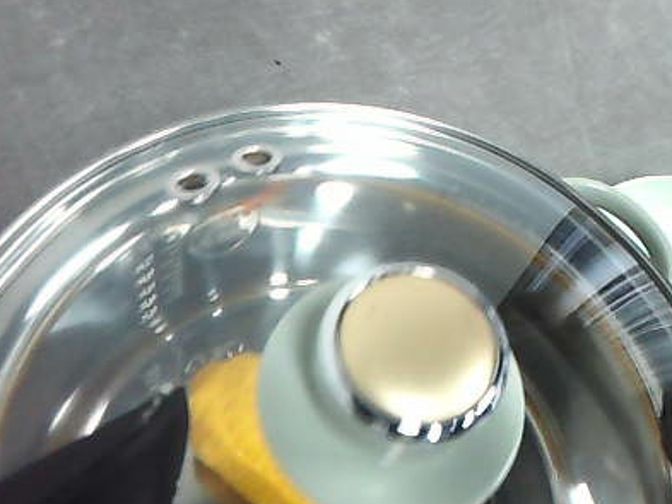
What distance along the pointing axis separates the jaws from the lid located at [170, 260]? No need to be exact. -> ~0.14 m
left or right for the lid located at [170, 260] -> left
